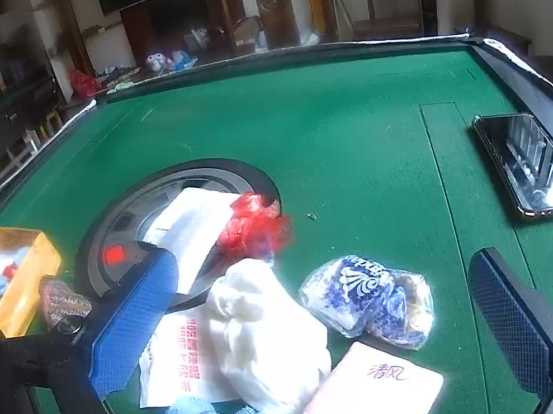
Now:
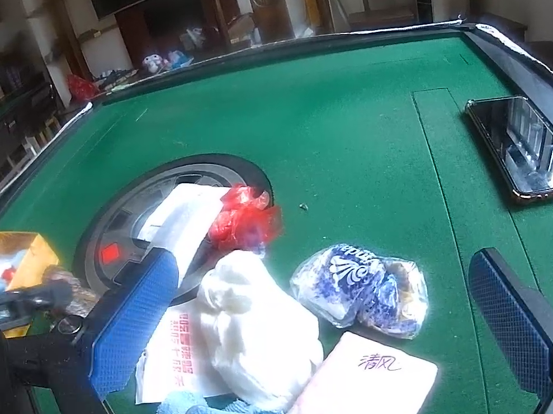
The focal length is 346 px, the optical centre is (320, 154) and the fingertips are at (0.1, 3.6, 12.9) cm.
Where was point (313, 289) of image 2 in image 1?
[323, 299]
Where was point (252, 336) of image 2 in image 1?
[264, 345]
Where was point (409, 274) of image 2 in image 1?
[416, 286]
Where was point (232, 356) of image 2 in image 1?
[243, 364]
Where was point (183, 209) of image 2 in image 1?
[192, 215]
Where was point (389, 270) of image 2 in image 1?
[398, 283]
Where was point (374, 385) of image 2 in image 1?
[382, 393]
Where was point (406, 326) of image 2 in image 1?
[413, 337]
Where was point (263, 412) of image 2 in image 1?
out of view
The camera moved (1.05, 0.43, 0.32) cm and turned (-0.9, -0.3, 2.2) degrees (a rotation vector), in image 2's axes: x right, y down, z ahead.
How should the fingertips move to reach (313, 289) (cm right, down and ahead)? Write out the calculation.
In image 1: (323, 299)
Lens distortion: too large to triangulate
Estimated depth ≈ 20.4 cm
Right of the camera ≈ -0.4 cm
Down from the camera ≈ 8.4 cm
Offset = (right, down, depth) − fingertips = (-0.4, 8.4, 20.4) − (0.1, 3.6, 12.9) = (-0.5, 4.8, 7.5) cm
If I closed now, would that point be between the fingertips? no
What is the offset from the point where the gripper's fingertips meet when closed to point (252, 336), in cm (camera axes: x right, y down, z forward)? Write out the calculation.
In image 1: (264, 345)
Lens distortion: too large to triangulate
Estimated depth ≈ 16.3 cm
Right of the camera ≈ -3.6 cm
Down from the camera ≈ 9.7 cm
Offset = (right, down, depth) − fingertips = (-3.6, 9.7, 16.3) − (0.1, 3.6, 12.9) = (-3.7, 6.1, 3.4) cm
If I closed now, would that point be between the fingertips? no
